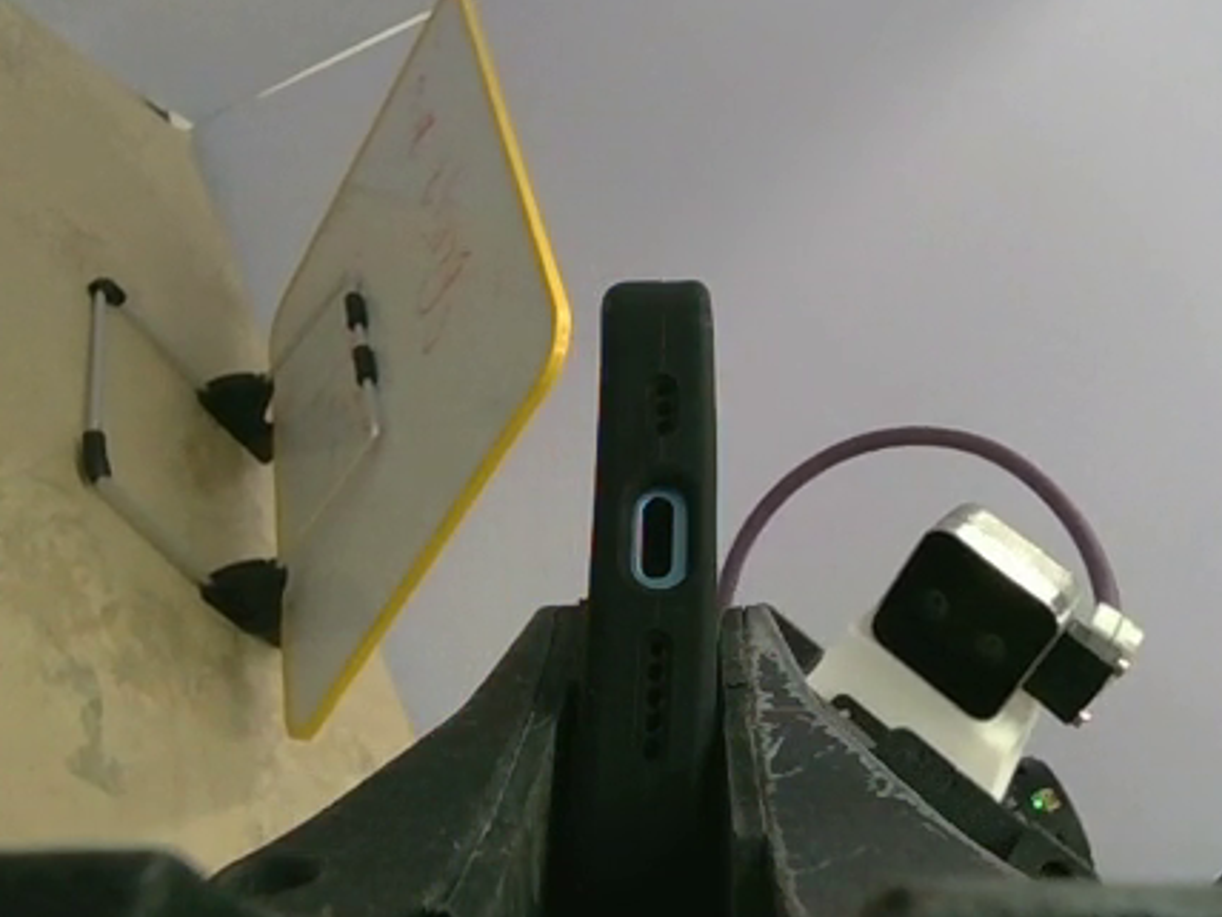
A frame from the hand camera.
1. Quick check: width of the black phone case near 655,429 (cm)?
1.1 cm
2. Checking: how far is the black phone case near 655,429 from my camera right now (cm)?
12.0 cm
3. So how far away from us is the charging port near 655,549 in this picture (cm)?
11.3 cm
